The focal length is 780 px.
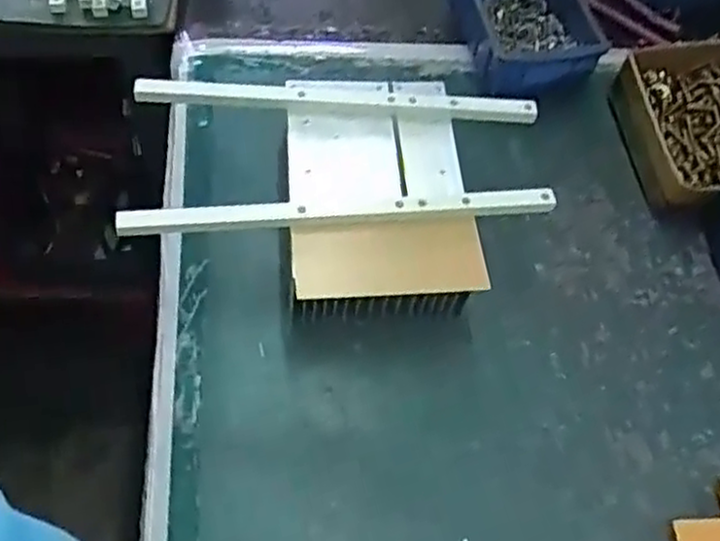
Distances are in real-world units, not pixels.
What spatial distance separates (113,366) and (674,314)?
0.84 m

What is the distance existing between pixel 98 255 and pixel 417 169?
656 mm

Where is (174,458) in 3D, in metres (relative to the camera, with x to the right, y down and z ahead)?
(-0.115, 0.117, 0.477)

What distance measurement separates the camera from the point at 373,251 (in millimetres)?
506

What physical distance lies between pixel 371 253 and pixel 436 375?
0.10m

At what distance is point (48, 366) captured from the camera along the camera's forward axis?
1168mm

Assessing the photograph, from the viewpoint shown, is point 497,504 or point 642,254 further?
point 642,254

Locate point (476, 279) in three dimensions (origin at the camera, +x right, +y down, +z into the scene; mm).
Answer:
(74, 6, 502)

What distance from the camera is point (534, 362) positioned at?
1.780ft

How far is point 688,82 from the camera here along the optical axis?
0.69m

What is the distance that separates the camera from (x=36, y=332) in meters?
1.14

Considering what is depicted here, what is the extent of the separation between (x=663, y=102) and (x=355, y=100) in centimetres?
27.6

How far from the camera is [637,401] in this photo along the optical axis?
53.8cm

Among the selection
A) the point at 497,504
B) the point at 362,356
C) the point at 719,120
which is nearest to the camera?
the point at 497,504

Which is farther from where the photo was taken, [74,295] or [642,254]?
[74,295]

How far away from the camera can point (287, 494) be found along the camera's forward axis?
479 millimetres

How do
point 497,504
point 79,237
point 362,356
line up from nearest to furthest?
point 497,504
point 362,356
point 79,237

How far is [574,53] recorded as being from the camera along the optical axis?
651 millimetres

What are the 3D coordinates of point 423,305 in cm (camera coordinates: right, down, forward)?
(4.4, 2.4, 55.2)

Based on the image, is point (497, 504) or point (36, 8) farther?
point (36, 8)

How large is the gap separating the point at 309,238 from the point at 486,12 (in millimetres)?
341

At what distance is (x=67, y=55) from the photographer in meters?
0.73

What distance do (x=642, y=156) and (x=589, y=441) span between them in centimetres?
24.7
